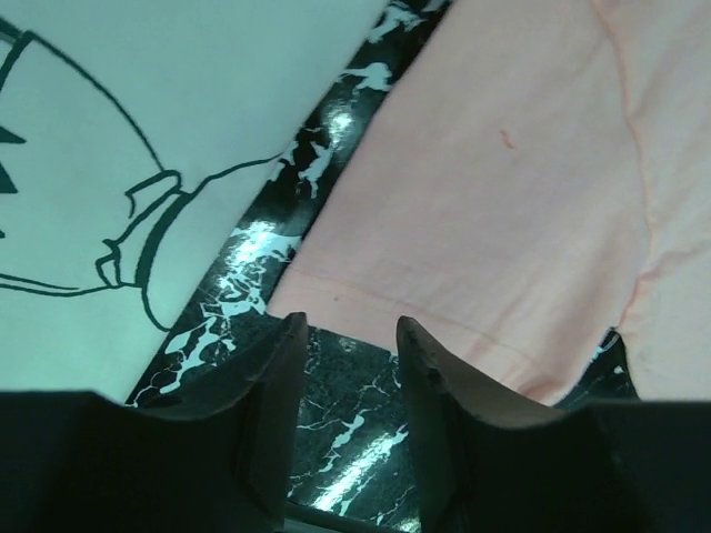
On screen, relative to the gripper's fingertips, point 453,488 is lower.
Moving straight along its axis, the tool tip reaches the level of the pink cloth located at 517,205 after 7 centimetres.
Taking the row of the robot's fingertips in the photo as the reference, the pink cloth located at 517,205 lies above it.
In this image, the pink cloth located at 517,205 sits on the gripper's right.
